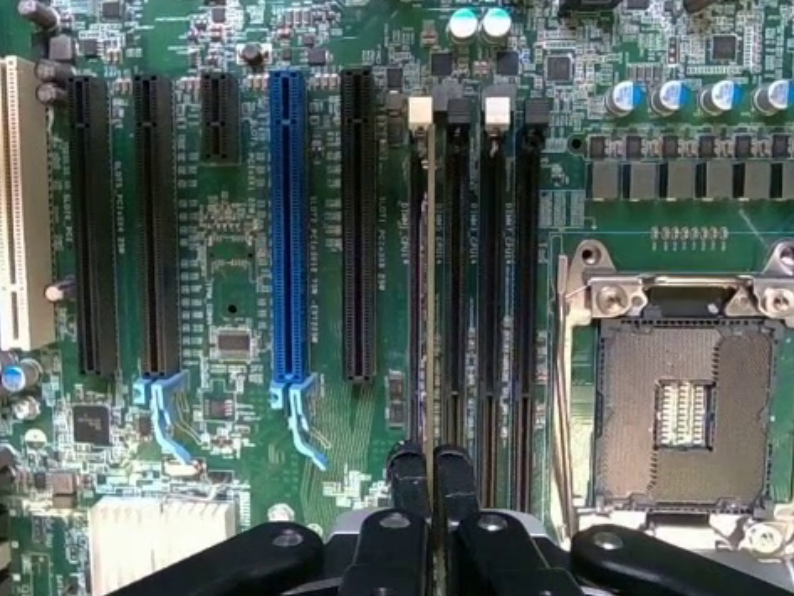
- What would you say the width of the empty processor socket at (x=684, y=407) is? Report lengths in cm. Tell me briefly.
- About 5.0 cm across.
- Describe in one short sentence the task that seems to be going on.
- A memory module seems to be getting inserted into or removed from a slot on a motherboard.
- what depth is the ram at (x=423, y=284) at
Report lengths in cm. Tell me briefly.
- 19.7 cm, roughly.
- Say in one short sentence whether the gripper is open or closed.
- The gripper is closed around a thin, upright object.
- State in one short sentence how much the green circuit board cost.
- I can't tell what the circuit board cost from this photo.
